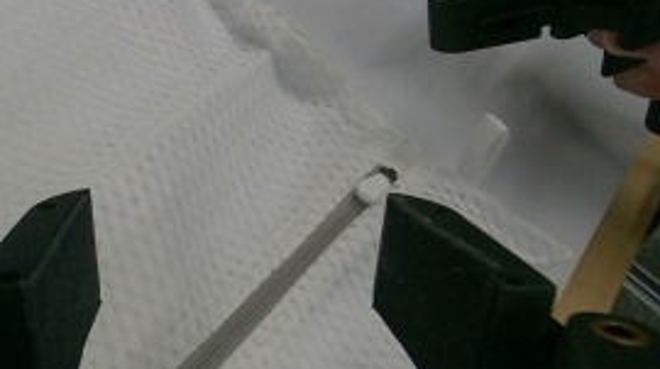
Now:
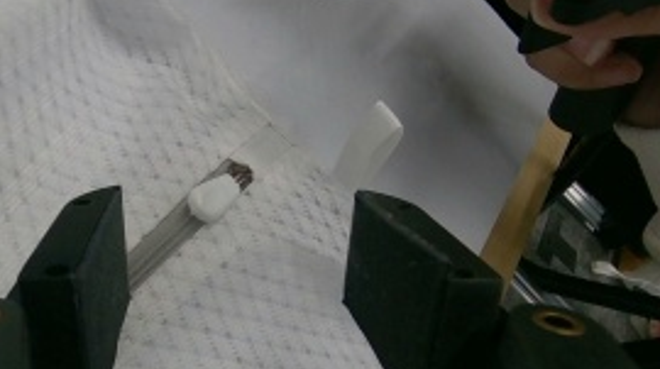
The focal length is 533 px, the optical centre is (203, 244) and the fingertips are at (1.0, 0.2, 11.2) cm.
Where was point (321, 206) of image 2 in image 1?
[450, 193]
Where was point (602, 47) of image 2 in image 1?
out of view
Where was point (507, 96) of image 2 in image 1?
[605, 112]
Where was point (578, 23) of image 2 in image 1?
[639, 48]
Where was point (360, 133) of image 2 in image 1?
[475, 139]
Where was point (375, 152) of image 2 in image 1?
[488, 151]
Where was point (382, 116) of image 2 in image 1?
[491, 123]
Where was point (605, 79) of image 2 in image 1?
out of view
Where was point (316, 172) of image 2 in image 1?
[444, 171]
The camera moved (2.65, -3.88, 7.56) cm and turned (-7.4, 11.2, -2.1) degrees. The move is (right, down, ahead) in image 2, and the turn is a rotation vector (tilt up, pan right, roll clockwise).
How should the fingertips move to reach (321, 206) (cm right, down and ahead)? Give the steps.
Match in image 1: (450, 193)
Lens distortion: small
Without the rotation = (450, 193) rotated by (7.4, -11.2, 2.1) degrees = (339, 135)
Disparity in y = 135 - 206 = -71 px
Pixels from centre = 135 - 244 = -109 px
Depth = (focal length * move down - pixels from centre * move ahead) / disparity = (533 * (-3.88) - (-109) * 7.56) / (-71) = (-2068.04 - (-824.04)) / (-71) = -1244 / (-71) = 17.5 cm
Right of the camera = (x - centre x) * depth / focal length = (321 - 203) * 17.5 / 533 = 3.9 cm
Down from the camera = (y - centre y) * depth / focal length = (206 - 244) * 17.5 / 533 = -1.2 cm
From the fingertips = (right, down, depth) - fingertips = (3.9, -1.2, 17.5) - (1.0, 0.2, 11.2) = (2.9, -1.4, 6.3) cm
Would closing now pinch that exact spot? no
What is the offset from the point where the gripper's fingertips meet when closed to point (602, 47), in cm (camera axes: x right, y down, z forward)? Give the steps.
Match in image 1: out of view, so can't triangulate
Depth by eye ≈ 18.2 cm
Right of the camera ≈ 13.8 cm
Down from the camera ≈ -6.8 cm
From the fingertips = (right, down, depth) - fingertips = (13.8, -6.8, 18.2) - (1.0, 0.2, 11.2) = (12.8, -7.0, 7.0) cm
Would closing now pinch that exact spot? no
